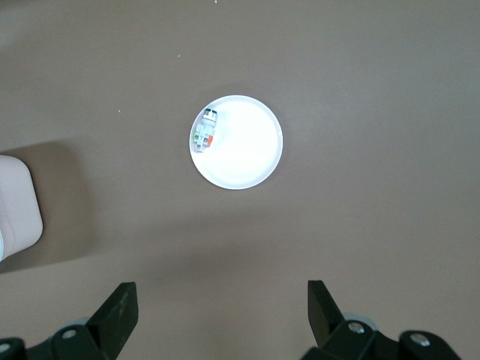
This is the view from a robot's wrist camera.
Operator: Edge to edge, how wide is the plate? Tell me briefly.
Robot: The width of the plate is 0.184 m.
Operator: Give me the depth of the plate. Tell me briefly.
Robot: Looking through the camera, the plate is about 0.589 m away.
